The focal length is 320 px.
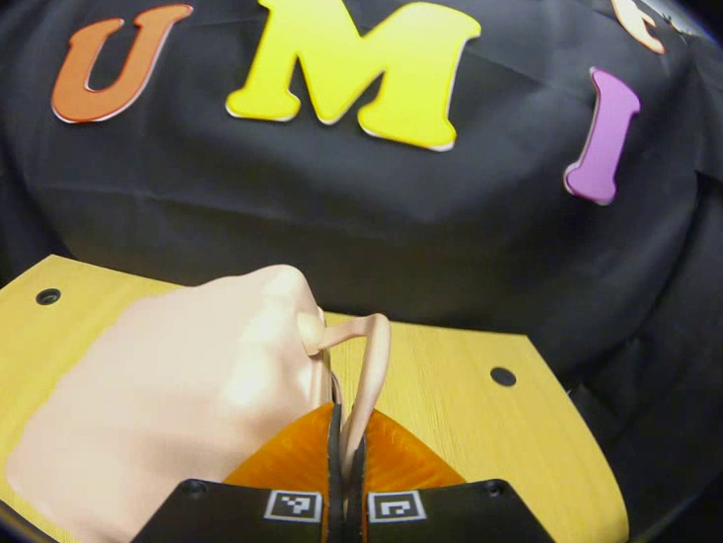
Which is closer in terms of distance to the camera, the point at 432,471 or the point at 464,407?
the point at 432,471

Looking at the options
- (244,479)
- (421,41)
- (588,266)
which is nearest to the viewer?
(244,479)

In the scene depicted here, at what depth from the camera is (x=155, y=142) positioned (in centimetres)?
37.6

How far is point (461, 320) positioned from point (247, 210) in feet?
1.429

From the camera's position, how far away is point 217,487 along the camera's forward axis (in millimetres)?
62

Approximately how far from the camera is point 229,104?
1.193ft

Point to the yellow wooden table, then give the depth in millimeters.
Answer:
(534, 448), 330 millimeters

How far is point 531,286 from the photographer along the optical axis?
0.534 meters

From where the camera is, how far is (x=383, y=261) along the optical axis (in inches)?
19.55

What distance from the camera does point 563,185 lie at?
1.447 ft

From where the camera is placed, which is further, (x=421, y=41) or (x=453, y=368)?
(x=453, y=368)

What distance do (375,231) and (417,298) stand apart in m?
0.159

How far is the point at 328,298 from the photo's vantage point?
0.530m

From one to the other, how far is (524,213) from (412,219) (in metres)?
0.195

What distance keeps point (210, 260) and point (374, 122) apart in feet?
1.177

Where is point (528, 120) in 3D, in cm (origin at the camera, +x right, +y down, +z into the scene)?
(26.6, -27.1, 39.1)

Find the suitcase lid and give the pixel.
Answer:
[168, 399]

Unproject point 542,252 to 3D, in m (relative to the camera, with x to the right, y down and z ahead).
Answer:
(0.330, -0.040, 0.500)

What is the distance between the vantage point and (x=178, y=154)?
1.283ft
